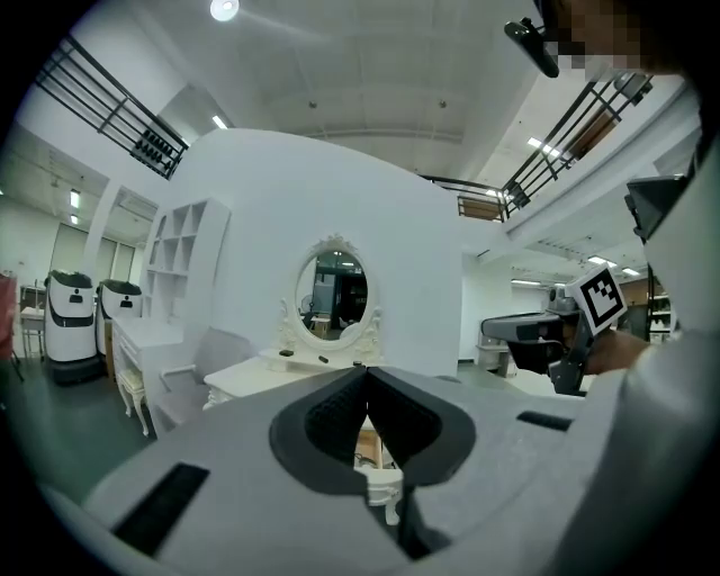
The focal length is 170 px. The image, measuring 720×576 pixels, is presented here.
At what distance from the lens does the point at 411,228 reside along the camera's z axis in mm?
1067

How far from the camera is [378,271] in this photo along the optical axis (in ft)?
3.402

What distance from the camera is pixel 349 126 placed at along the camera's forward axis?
11.898ft

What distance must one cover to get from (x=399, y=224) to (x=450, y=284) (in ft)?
1.663

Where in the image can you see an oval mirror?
(332, 296)

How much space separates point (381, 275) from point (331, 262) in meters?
0.330

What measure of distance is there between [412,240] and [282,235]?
0.906 meters

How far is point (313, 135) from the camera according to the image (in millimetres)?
3875

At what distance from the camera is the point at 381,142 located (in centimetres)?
404.9

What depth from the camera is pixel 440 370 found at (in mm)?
936

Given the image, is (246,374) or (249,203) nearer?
(246,374)

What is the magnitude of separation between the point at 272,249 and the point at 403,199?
0.995 meters

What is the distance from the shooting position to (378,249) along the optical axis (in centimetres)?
105.8

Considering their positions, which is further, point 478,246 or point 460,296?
point 478,246

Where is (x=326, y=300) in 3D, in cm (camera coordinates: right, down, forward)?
(-23.1, 10.5, 103.7)

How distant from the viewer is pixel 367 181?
3.759ft

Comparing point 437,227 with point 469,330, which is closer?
point 437,227

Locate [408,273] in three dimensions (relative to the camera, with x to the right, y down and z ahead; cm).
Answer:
(27.7, -6.3, 102.6)
